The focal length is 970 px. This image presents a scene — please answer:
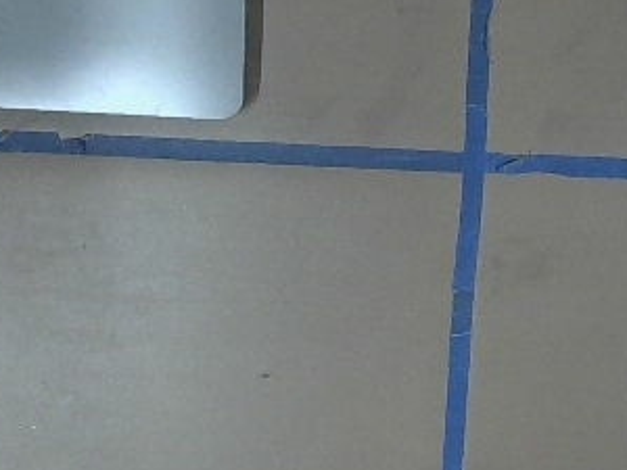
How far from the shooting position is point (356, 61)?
0.440 m

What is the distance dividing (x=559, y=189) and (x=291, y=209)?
0.414 ft

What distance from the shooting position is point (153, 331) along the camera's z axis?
0.481m

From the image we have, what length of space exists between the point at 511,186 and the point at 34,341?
0.789 ft

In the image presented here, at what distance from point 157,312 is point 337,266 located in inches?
3.52

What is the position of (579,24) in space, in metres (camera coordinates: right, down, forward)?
(0.120, -0.095, 0.427)

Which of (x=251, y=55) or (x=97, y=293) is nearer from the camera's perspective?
(x=251, y=55)

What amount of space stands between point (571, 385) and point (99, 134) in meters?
0.255

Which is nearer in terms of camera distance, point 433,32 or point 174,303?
point 433,32

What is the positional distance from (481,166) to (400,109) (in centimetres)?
4.6

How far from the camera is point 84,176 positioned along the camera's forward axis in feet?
1.522

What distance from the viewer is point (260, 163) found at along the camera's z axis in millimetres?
456

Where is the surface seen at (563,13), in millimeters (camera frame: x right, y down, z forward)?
(112, -100, 427)

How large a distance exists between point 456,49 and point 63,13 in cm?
17.5

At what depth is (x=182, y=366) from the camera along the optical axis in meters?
0.485

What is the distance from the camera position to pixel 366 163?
0.452 metres

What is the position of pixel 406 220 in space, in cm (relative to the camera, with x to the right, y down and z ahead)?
(4.4, -0.7, 45.7)

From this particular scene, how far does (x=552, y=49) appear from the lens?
1.414 ft

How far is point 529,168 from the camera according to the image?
446mm

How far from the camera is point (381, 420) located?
0.484 metres

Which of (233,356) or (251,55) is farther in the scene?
(233,356)
